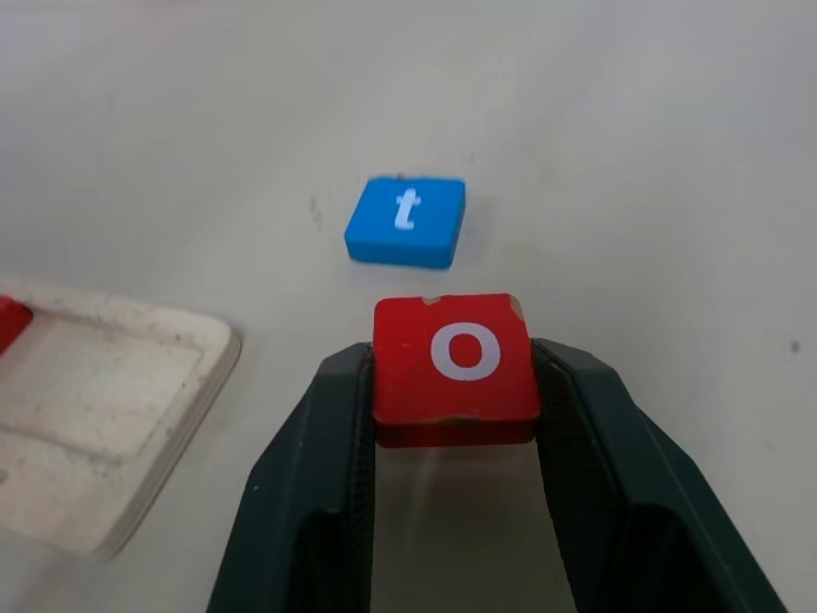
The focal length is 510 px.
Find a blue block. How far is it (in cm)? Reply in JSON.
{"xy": [406, 220], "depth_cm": 14.2}
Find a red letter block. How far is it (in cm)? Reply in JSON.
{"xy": [455, 382], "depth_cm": 9.0}
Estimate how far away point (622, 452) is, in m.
0.064
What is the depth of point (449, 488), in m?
0.099
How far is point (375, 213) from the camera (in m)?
0.145
